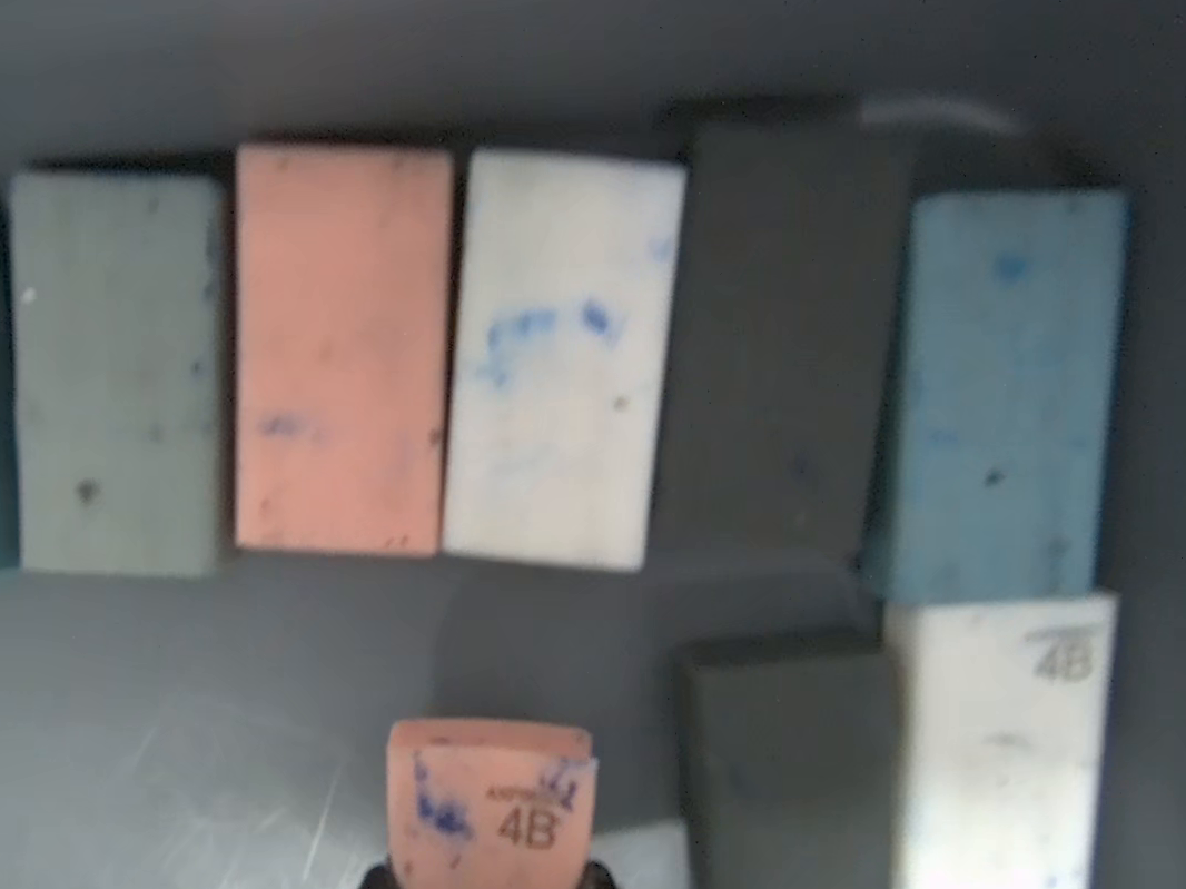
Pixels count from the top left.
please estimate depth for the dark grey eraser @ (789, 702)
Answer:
about 0.094 meters
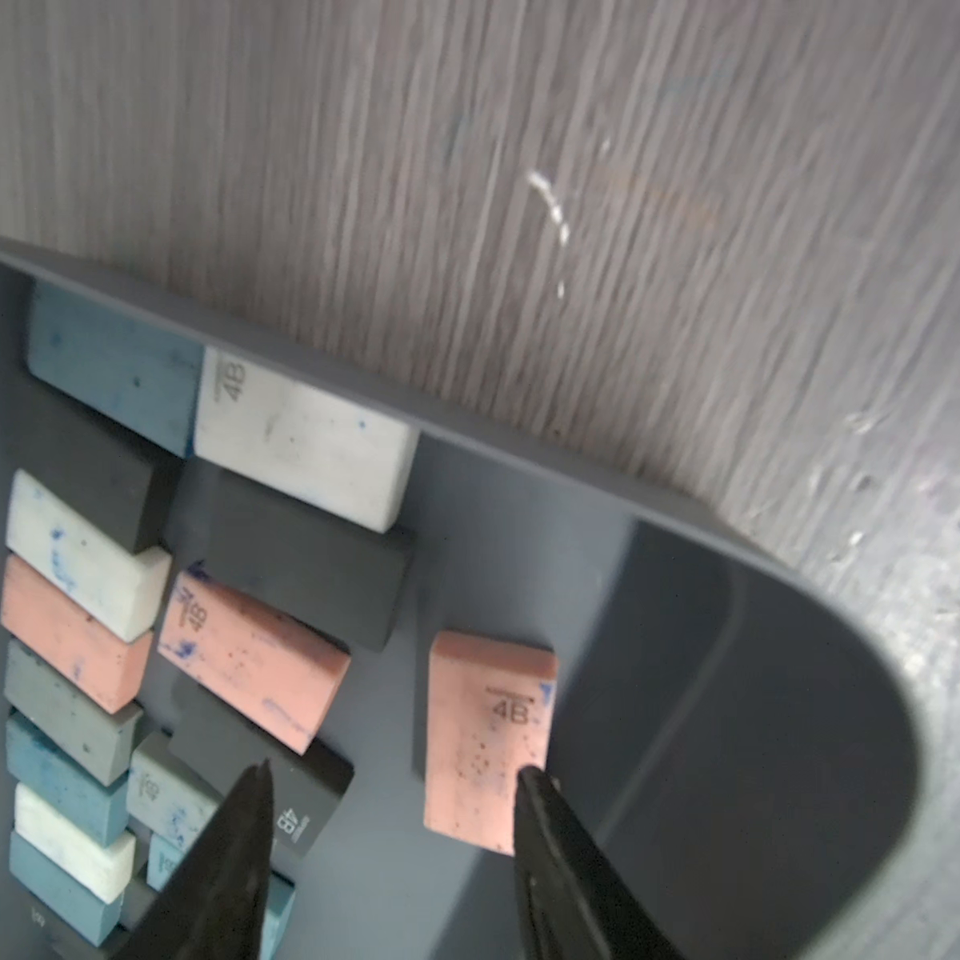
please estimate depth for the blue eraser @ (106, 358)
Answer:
about 0.117 meters
